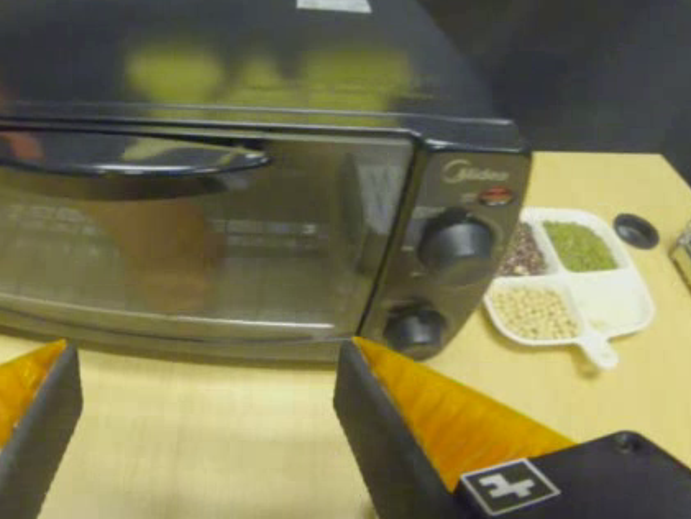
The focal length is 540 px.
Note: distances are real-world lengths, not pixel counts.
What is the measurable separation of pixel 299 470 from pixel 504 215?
191 millimetres

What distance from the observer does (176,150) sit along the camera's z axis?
0.188 meters

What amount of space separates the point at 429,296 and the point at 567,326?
167 millimetres

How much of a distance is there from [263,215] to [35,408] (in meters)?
0.142

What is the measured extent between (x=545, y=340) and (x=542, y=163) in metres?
0.287

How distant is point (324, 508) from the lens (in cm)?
27.0

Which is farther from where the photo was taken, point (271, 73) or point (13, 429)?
point (271, 73)

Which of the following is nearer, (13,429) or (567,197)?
(13,429)

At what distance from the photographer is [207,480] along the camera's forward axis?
0.273 m

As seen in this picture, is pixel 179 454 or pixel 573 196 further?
pixel 573 196

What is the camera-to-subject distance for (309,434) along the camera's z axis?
307mm

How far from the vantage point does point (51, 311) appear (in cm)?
28.0

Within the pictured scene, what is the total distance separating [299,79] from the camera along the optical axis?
8.80 inches

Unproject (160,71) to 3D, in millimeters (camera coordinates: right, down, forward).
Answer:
(-82, -96, 217)

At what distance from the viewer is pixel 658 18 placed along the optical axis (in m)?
0.561

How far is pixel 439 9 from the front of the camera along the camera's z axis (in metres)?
0.516

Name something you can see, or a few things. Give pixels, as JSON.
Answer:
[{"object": "black toaster oven", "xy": [204, 206]}]

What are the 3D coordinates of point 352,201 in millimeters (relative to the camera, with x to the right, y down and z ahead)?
(3, -27, 224)
